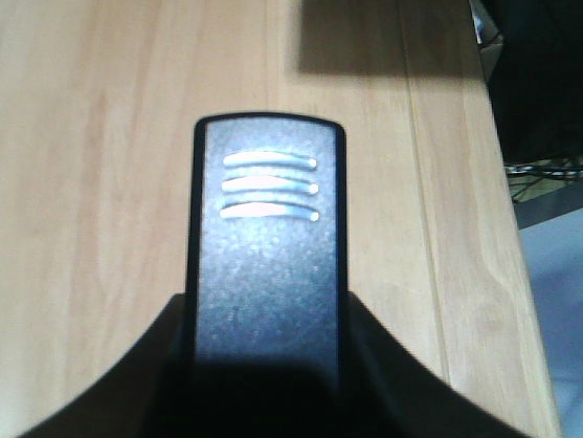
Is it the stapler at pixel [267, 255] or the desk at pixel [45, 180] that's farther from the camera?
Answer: The desk
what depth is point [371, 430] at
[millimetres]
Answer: Approx. 70 millimetres
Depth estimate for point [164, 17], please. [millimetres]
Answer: Approx. 300 millimetres
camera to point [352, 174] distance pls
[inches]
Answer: Approx. 10.0 inches
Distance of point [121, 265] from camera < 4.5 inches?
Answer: Nope
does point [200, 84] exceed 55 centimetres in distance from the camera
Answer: Nope
